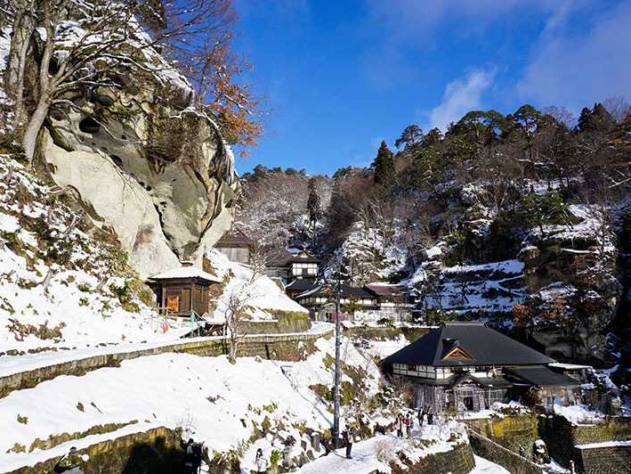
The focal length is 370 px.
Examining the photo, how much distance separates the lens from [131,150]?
74.5 feet

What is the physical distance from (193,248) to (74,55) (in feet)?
45.6

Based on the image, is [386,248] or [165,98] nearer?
[165,98]

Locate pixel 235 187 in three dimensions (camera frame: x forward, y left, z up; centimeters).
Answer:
(3073, 664, 407)

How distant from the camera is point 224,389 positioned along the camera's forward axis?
14669mm

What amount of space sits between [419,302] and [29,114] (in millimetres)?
41560

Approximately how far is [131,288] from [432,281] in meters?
36.5

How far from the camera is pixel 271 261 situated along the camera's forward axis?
60.9m

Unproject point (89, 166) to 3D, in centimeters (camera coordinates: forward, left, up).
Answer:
(2131, 1309, 409)

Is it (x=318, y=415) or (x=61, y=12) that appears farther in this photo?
(x=61, y=12)

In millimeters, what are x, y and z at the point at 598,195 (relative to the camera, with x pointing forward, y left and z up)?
(44755, -33273, 4860)

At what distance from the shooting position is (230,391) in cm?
1486

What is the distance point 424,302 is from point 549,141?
33.8 meters

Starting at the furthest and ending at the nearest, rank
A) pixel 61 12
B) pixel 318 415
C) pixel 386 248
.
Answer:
pixel 386 248
pixel 61 12
pixel 318 415

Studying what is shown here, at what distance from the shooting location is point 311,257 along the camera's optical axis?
6341 cm

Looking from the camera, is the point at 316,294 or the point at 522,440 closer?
the point at 522,440

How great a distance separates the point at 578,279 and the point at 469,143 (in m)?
37.1

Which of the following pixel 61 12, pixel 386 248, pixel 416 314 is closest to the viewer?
pixel 61 12

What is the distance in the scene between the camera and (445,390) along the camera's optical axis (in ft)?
83.8

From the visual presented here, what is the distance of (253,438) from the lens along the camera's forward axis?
13.4m

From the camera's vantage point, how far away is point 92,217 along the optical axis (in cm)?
2091

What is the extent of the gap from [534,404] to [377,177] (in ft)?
168

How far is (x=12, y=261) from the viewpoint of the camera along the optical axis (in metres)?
13.4
